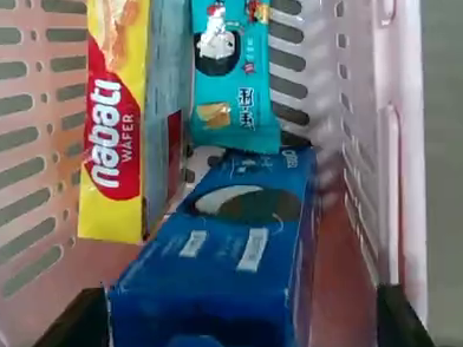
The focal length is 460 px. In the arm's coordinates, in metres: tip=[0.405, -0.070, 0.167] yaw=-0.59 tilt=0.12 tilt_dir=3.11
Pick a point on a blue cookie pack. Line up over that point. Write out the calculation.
Blue cookie pack: at (229, 282)
Spot straight below the gripper: (247, 289)
Error right in the image ≈ -0.004 m
Error up in the image ≈ 0.007 m
Image right, in the arm's axes = (cos(yaw), sin(yaw)) = (cos(-0.59), sin(-0.59)) = (0.831, -0.556)
Image up, in the arm's axes = (-sin(yaw), cos(yaw)) = (0.556, 0.831)
Move = error right × image right + error up × image up = -0.004 × (0.831, -0.556) + 0.007 × (0.556, 0.831) = (0.001, 0.008) m
Target = tip + move = (0.405, -0.070) + (0.001, 0.008) = (0.406, -0.062) m
Distance to move = √(0.001² + 0.008²) = 0.008 m
Already lined up (within 0.02 m)? 0.008 < 0.02, so yes
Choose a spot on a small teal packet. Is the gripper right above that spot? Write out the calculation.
Small teal packet: at (233, 45)
Spot straight below the gripper: (247, 289)
Error right in the image ≈ -0.025 m
Error up in the image ≈ 0.083 m
Image right, in the arm's axes = (cos(yaw), sin(yaw)) = (cos(-0.59), sin(-0.59)) = (0.831, -0.556)
Image up, in the arm's axes = (-sin(yaw), cos(yaw)) = (0.556, 0.831)
Move = error right × image right + error up × image up = -0.025 × (0.831, -0.556) + 0.083 × (0.556, 0.831) = (0.025, 0.083) m
Target = tip + move = (0.405, -0.070) + (0.025, 0.083) = (0.430, 0.013) m
Distance to move = √(0.025² + 0.083²) = 0.087 m
Lined up (within 0.02 m)? 0.087 ≥ 0.02, so no
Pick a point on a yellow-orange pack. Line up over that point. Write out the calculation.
Yellow-orange pack: at (126, 45)
Spot straight below the gripper: (247, 289)
Error right in the image ≈ -0.065 m
Error up in the image ≈ 0.083 m
Image right, in the arm's axes = (cos(yaw), sin(yaw)) = (cos(-0.59), sin(-0.59)) = (0.831, -0.556)
Image up, in the arm's axes = (-sin(yaw), cos(yaw)) = (0.556, 0.831)
Move = error right × image right + error up × image up = -0.065 × (0.831, -0.556) + 0.083 × (0.556, 0.831) = (-0.008, 0.105) m
Target = tip + move = (0.405, -0.070) + (-0.008, 0.105) = (0.397, 0.035) m
Distance to move = √((-0.008)² + 0.105²) = 0.105 m
Already lined up (within 0.02 m)? 0.105 ≥ 0.02, so no
